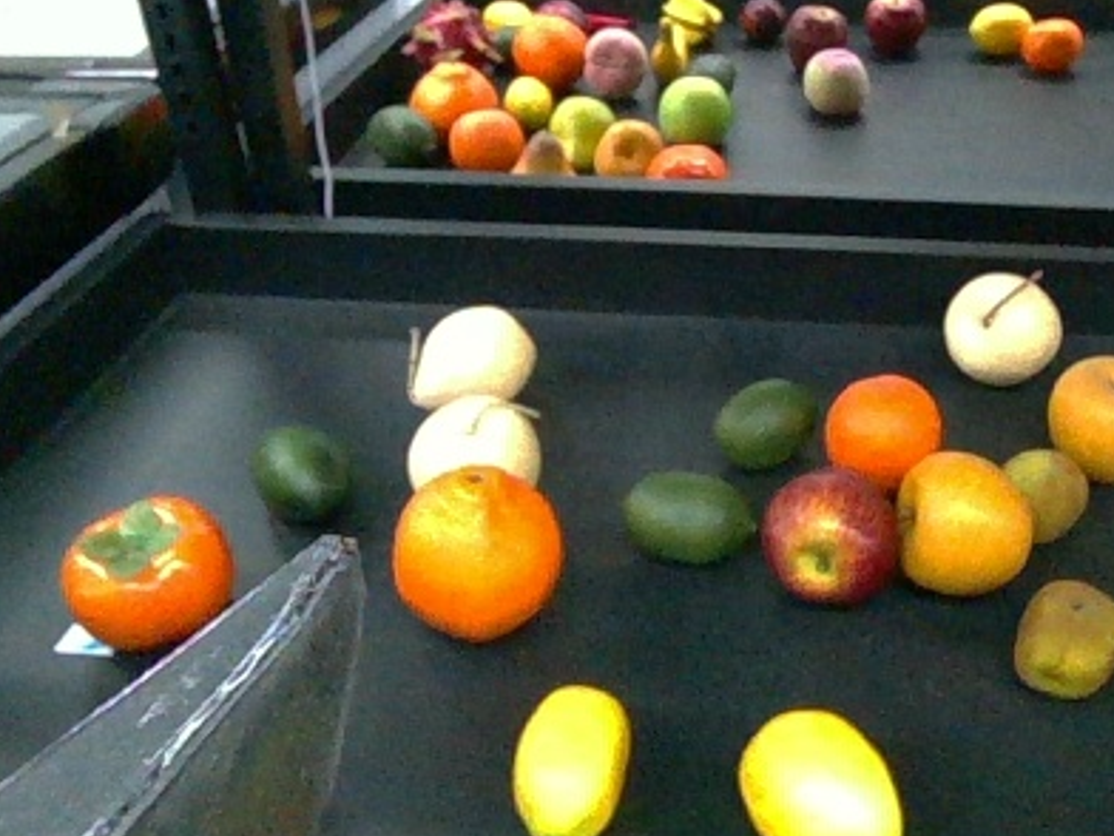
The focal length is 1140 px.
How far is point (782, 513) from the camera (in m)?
0.687
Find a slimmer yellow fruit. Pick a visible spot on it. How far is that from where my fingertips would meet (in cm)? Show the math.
Where the fingertips would meet: at (811, 584), depth ≈ 10.0 cm
Slimmer yellow fruit: at (572, 763), depth ≈ 55.0 cm
Ahead = object depth - fingertip depth = 55.0 - 10.0 = 45.0 cm
Right of the fingertips ≈ -8.1 cm
Down from the fingertips ≈ 18.9 cm
Straight-line distance = sqrt(ahead^2 + right^2 + down^2) = sqrt(45.0^2 + (-8.1)^2 + 18.9^2) = 49.5 cm
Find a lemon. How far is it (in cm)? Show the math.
Position in the image: (822, 794)
Edge pixels: (752, 825), (892, 778)
Span in pixels = sqrt((892 - 752)^2 + (825 - 778)^2) = 148 px
True span ≈ 7.2 cm
Depth = focal length * true span / span in pixels = 1140 * 7.2 / 148 = 55.5 cm
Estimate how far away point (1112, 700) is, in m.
0.631
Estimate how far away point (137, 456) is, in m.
0.831
